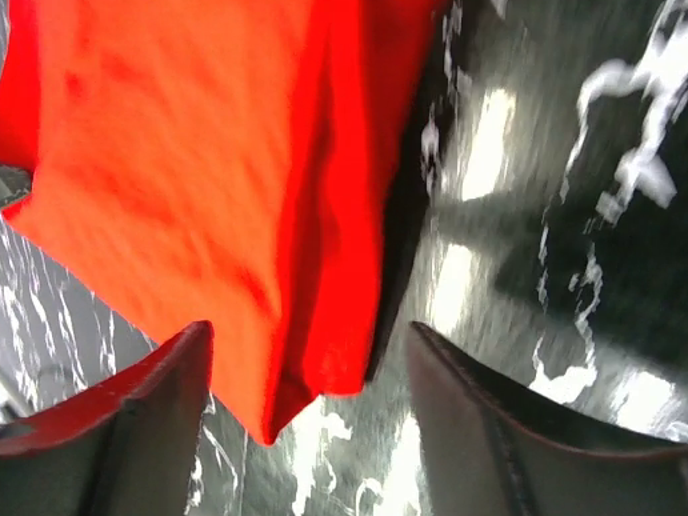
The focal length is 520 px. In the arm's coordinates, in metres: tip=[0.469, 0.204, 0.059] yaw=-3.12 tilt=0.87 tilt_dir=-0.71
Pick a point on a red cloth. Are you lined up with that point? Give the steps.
Red cloth: at (203, 98)
Going straight down, the gripper lands at: (381, 292)
Error right in the picture ≈ -0.066 m
Error up in the picture ≈ 0.062 m
Picture right, in the arm's axes = (cos(yaw), sin(yaw)) = (cos(-3.12), sin(-3.12)) = (-1.000, -0.022)
Picture up, in the arm's axes = (-sin(yaw), cos(yaw)) = (0.022, -1.000)
Move = error right × picture right + error up × picture up = -0.066 × (-1.000, -0.022) + 0.062 × (0.022, -1.000) = (0.067, -0.061) m
Goal = tip + move = (0.469, 0.204) + (0.067, -0.061) = (0.536, 0.143) m
Length of the move = √(0.067² + (-0.061)²) = 0.091 m
Lined up (within 0.02 m)? 0.091 ≥ 0.02, so no
